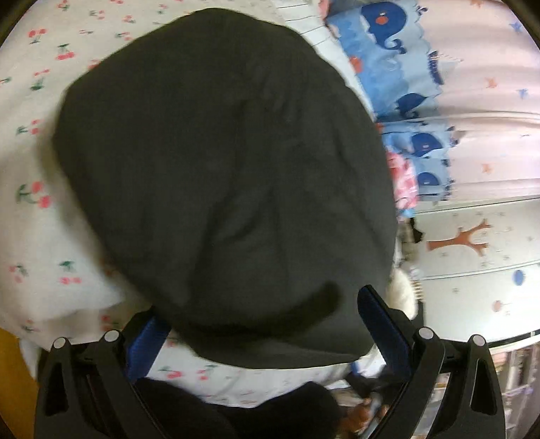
Measured in 3D, the distance from the surface at (96,251) to the surface at (368,90) is 125.2 centimetres.
The 3D distance between the surface at (207,369) and the surface at (217,398) comes to 4.8 centimetres.
From where the picture was taken, the surface at (207,369) is about 13.3 centimetres away.
From where the picture was taken, the surface at (220,369) is about 14.4 centimetres away.
The 3D distance between the surface at (220,369) and the surface at (420,233) comes to 201.6 centimetres.
In the comparison between the surface at (368,90) and the surface at (147,328), the closer to the camera is the surface at (147,328).
